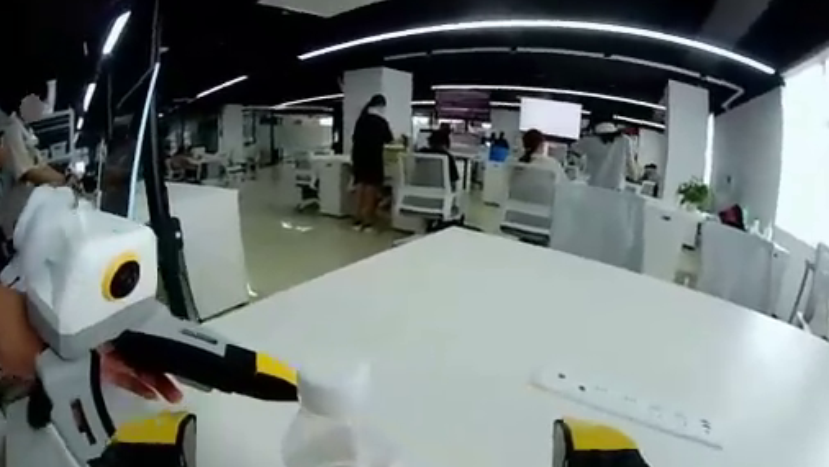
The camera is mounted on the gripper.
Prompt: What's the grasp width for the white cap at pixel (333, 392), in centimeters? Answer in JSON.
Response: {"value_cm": 2.9}

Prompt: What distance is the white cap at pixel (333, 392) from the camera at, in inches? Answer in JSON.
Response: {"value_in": 5.4}

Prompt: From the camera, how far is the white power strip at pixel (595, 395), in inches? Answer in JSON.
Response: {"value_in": 13.4}

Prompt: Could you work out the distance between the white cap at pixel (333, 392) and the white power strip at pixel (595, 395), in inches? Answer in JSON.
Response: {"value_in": 14.7}

